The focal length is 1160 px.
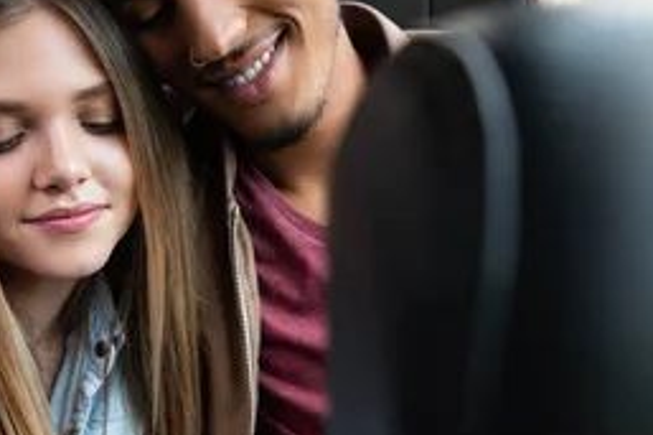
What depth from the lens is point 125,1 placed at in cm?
98

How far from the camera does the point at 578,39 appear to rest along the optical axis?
0.36m

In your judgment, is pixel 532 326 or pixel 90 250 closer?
pixel 532 326

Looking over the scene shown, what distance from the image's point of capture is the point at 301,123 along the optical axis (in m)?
1.02

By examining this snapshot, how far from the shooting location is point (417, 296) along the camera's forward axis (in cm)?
36

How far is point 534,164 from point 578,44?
0.04 metres

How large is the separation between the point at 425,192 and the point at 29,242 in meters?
0.56

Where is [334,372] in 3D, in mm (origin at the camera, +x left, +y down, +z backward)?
(-3, 56, -419)

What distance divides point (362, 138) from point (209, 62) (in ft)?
1.96

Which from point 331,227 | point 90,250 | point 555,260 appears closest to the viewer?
point 555,260

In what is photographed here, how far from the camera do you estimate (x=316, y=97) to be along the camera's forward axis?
3.37 ft

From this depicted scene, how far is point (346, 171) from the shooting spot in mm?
397

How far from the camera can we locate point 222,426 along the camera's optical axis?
0.93 m

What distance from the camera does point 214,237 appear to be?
3.21 feet

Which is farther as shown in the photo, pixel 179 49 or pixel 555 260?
pixel 179 49

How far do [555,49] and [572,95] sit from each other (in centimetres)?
2

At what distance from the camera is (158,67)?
100 cm

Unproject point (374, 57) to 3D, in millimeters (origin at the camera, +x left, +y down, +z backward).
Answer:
(-45, -153, -1134)

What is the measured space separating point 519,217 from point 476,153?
0.02m

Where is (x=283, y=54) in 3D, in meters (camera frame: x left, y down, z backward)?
(0.04, -0.14, -1.01)

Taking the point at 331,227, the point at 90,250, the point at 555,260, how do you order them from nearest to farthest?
the point at 555,260, the point at 331,227, the point at 90,250

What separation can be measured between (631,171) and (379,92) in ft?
0.28

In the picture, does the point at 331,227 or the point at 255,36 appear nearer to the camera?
the point at 331,227
